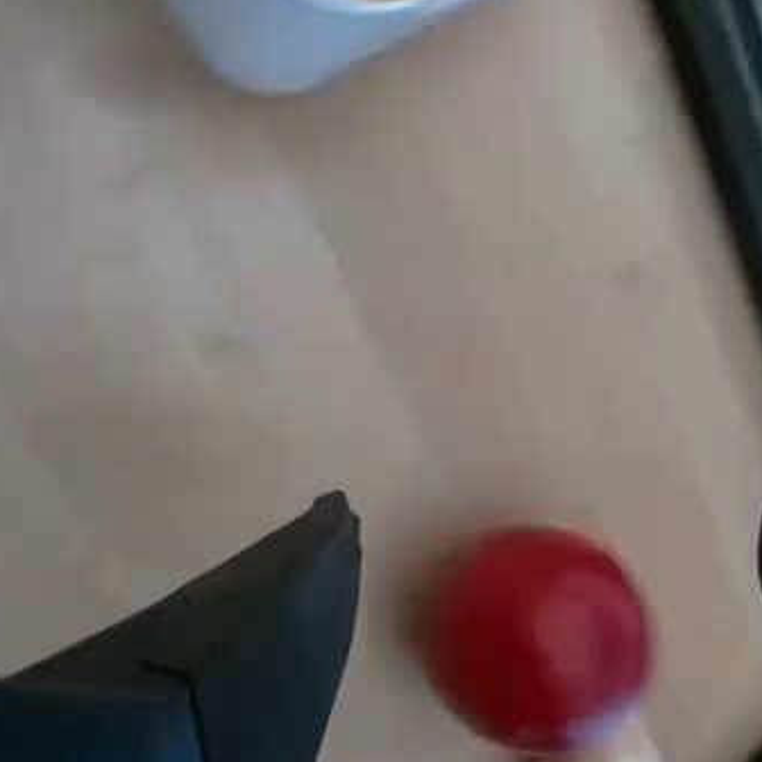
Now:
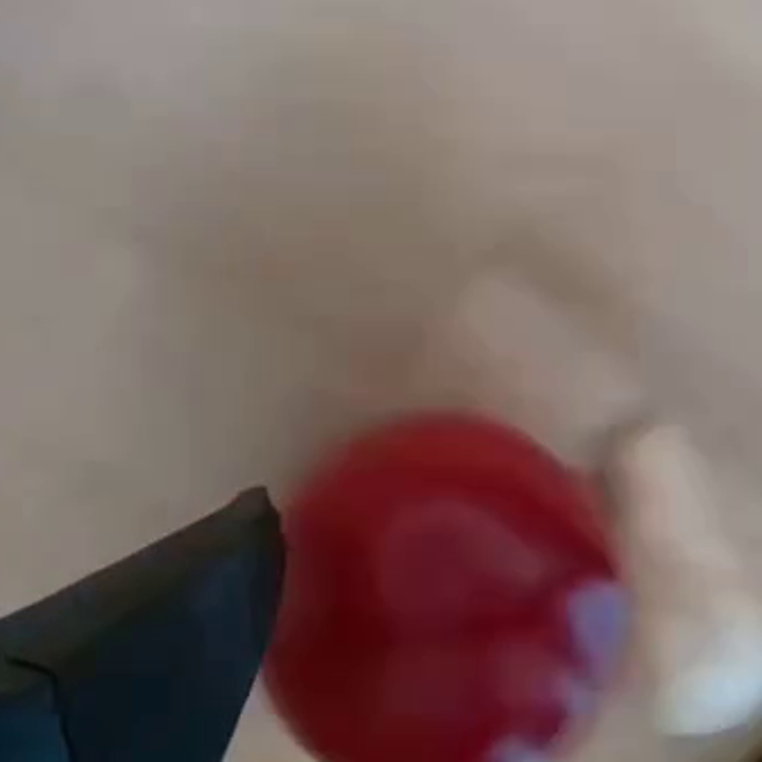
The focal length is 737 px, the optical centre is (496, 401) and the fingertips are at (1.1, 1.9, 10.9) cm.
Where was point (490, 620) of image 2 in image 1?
[614, 644]
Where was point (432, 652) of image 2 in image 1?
[577, 666]
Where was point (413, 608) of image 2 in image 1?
[561, 640]
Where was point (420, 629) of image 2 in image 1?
[569, 652]
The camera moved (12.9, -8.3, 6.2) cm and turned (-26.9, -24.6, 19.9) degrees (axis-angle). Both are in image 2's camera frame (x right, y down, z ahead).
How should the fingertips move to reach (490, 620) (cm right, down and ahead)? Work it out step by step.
Match in image 1: (614, 644)
Lens distortion: small
With the camera's turn undone = (614, 644) rotated by (26.9, 24.6, -19.9) degrees = (1006, 175)
Shift in x = 1006 - 490 = 516 px
Pixels from centre = 1006 - 496 = 510 px
Depth = (focal length * move right - pixels from centre * move ahead) / shift = (737 * 12.9 - 510 * 6.2) / 516 = (9507.3 - 3162) / 516 = 6345.3 / 516 = 12.3 cm
Right of the camera = (x - centre x) * depth / focal length = (490 - 496) * 12.3 / 737 = -0.1 cm
Down from the camera = (y - centre y) * depth / focal length = (620 - 401) * 12.3 / 737 = 3.7 cm
From the fingertips = (right, down, depth) - fingertips = (-0.1, 3.7, 12.3) - (1.1, 1.9, 10.9) = (-1.2, 1.8, 1.4) cm
Would closing now pinch that exact spot? no
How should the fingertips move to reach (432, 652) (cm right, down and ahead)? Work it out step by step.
Match in image 1: (577, 666)
Lens distortion: small
With the camera's turn undone = (577, 666) rotated by (26.9, 24.6, -19.9) degrees = (961, 214)
Shift in x = 961 - 432 = 529 px
Pixels from centre = 961 - 496 = 465 px
Depth = (focal length * move right - pixels from centre * move ahead) / shift = (737 * 12.9 - 465 * 6.2) / 529 = (9507.3 - 2883) / 529 = 6624.3 / 529 = 12.5 cm
Right of the camera = (x - centre x) * depth / focal length = (432 - 496) * 12.5 / 737 = -1.1 cm
Down from the camera = (y - centre y) * depth / focal length = (652 - 401) * 12.5 / 737 = 4.3 cm
From the fingertips = (right, down, depth) - fingertips = (-1.1, 4.3, 12.5) - (1.1, 1.9, 10.9) = (-2.2, 2.4, 1.6) cm
Would closing now pinch that exact spot? no
